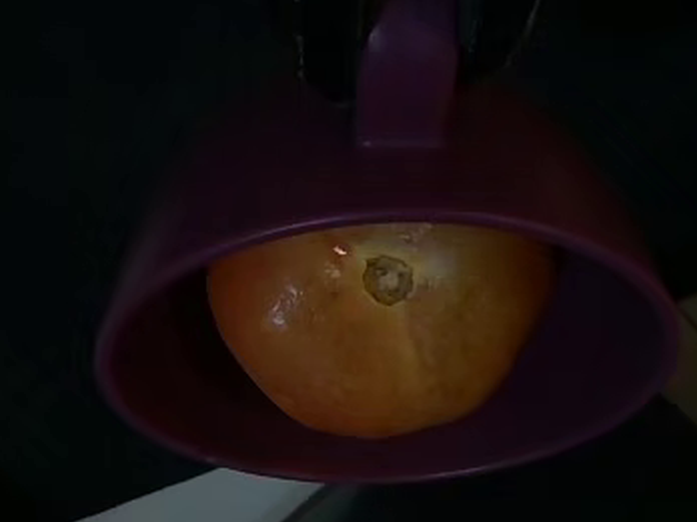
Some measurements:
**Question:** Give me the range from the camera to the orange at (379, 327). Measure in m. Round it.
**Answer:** 0.14 m

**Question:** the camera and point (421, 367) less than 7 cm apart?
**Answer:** no

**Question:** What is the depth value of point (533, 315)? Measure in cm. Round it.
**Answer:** 15 cm

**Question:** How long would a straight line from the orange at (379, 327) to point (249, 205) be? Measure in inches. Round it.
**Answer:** 2 in

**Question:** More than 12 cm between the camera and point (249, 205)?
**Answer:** no

